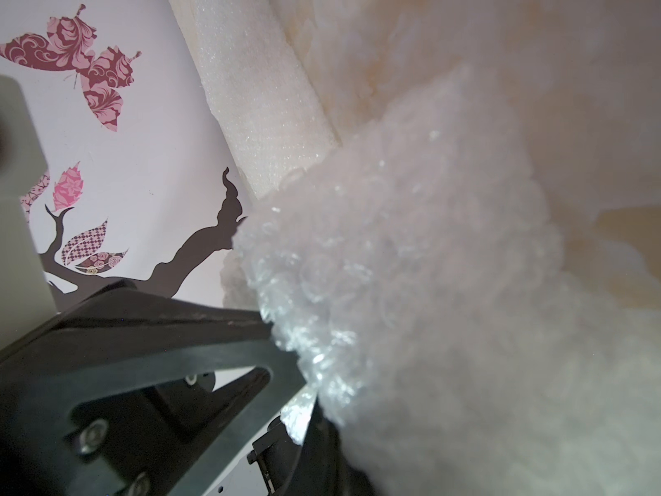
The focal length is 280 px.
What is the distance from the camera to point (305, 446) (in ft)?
0.226

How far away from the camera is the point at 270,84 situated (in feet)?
0.825

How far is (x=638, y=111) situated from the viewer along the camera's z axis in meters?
0.065

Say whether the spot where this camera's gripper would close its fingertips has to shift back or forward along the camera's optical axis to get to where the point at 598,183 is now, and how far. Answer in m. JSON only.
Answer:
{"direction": "back", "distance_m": 0.019}

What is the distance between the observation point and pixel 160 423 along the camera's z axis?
0.095 m

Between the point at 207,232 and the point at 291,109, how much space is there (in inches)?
17.09

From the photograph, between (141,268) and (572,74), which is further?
(141,268)

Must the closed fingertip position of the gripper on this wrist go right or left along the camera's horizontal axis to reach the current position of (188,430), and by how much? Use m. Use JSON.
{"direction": "left", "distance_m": 0.054}

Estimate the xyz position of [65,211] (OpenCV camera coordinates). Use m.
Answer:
(-0.458, -0.060, 0.496)

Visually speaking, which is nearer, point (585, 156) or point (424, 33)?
point (585, 156)

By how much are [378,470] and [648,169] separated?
0.095 meters

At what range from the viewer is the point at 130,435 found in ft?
0.295

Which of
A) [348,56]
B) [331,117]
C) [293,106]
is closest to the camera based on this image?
[348,56]

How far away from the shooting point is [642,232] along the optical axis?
74mm

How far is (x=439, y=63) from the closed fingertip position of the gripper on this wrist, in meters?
0.120

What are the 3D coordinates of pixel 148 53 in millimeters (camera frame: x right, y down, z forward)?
(-339, -338, 521)

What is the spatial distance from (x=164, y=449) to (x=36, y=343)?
0.159 ft

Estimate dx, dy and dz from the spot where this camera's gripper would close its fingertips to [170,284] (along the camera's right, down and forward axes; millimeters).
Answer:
(-327, 19, 480)

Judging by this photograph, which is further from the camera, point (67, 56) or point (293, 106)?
point (67, 56)

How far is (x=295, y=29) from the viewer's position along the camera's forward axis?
0.182m

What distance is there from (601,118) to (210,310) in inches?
5.06

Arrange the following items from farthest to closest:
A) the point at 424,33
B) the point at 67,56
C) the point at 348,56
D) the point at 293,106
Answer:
1. the point at 67,56
2. the point at 293,106
3. the point at 348,56
4. the point at 424,33

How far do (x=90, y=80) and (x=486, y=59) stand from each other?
0.656 metres

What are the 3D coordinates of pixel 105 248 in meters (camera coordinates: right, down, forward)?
(-0.413, 0.001, 0.525)

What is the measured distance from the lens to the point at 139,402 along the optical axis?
91 mm

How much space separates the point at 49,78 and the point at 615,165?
717mm

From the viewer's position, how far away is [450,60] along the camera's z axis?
9.9 centimetres
